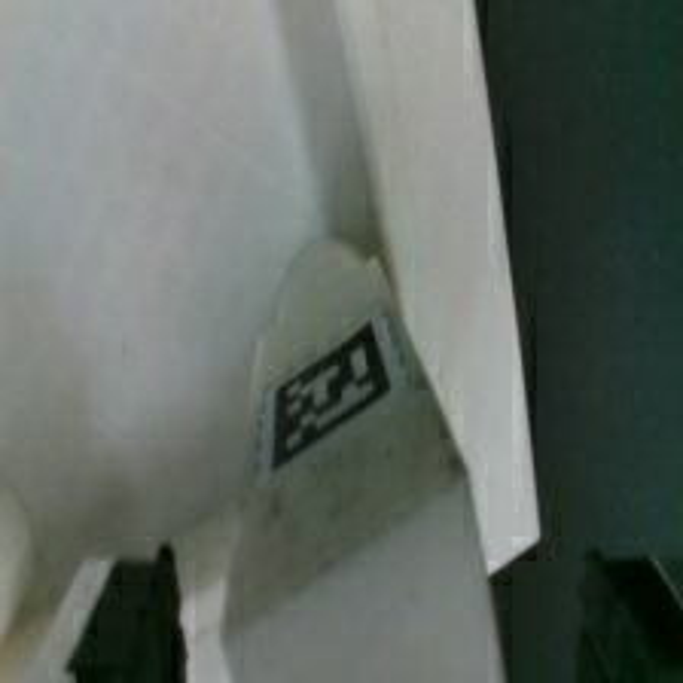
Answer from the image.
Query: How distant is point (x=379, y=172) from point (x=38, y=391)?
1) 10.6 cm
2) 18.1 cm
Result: 1)
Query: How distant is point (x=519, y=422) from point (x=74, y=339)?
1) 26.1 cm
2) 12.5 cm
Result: 2)
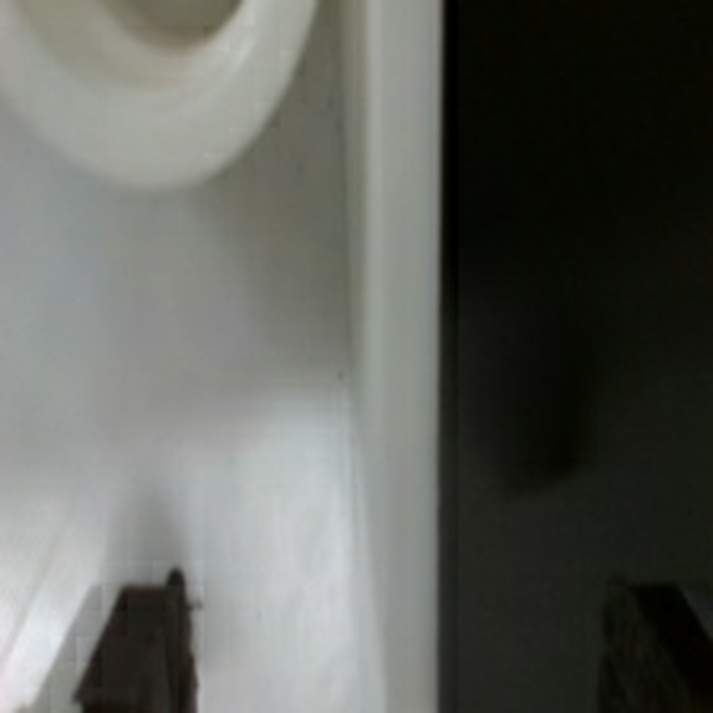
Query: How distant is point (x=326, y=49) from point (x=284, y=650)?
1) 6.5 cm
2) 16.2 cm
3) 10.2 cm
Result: 1)
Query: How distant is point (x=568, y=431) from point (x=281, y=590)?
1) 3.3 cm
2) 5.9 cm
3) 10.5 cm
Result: 2)
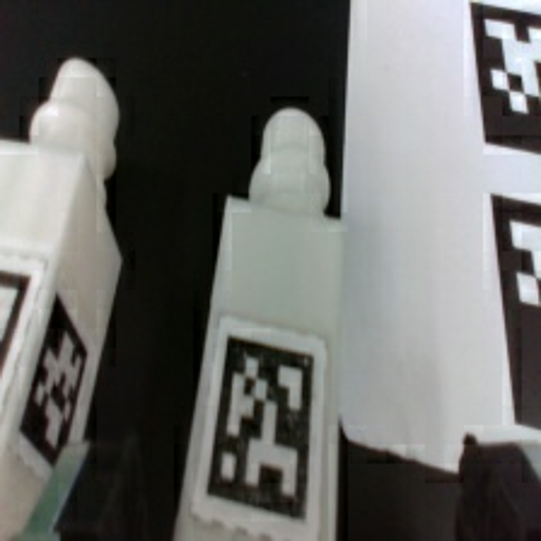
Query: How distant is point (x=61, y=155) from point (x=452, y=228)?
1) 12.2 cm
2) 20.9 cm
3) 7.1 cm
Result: 1)
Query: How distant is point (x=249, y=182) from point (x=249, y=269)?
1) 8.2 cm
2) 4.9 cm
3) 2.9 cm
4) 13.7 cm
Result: 2)
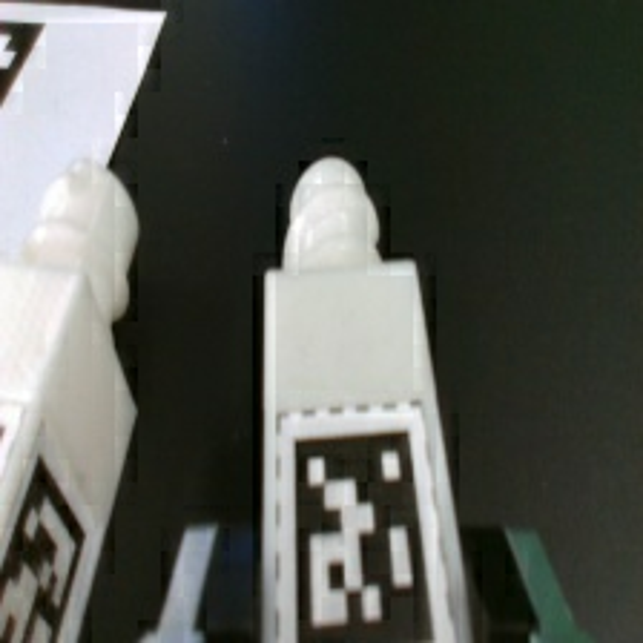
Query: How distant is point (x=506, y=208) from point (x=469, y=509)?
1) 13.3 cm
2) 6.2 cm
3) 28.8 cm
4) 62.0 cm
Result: 2)
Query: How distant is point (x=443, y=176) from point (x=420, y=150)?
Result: 1.0 cm
